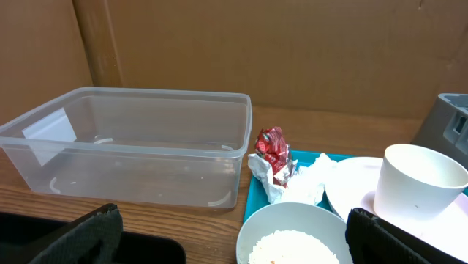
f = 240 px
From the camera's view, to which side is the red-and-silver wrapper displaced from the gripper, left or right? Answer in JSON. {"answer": "right"}
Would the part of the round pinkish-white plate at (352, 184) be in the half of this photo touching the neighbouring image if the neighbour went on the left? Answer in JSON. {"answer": "no"}
